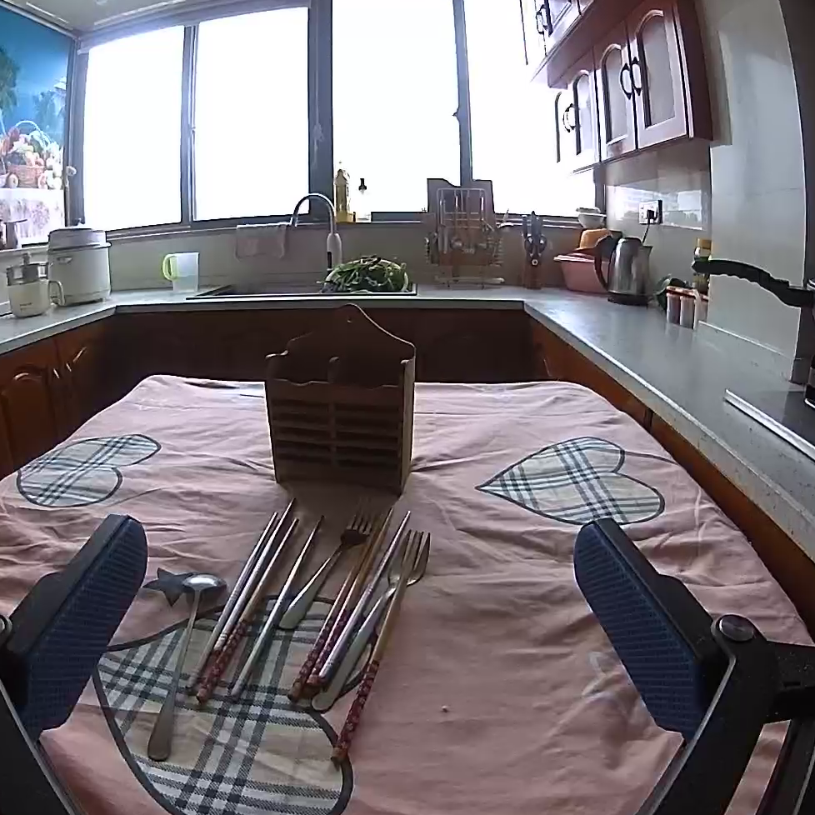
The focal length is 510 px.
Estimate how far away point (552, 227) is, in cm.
195.3
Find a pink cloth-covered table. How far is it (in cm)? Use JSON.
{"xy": [513, 715], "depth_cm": 23.7}
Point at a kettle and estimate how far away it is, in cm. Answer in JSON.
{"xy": [626, 268], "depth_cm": 149.8}
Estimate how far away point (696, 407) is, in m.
0.568
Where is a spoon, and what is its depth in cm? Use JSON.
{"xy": [163, 737], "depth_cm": 22.1}
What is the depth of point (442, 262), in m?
1.911
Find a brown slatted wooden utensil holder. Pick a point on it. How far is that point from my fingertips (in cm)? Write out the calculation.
Where the fingertips would meet: pixel (362, 511), depth: about 12.9 cm
Brown slatted wooden utensil holder: pixel (339, 422), depth: about 51.4 cm
Ahead = object depth - fingertip depth = 51.4 - 12.9 = 38.5 cm
Right of the fingertips: about -1.9 cm
Down from the fingertips: about 1.6 cm
Distance = sqrt(ahead^2 + right^2 + down^2) = sqrt(38.5^2 + (-1.9)^2 + 1.6^2) = 38.6 cm
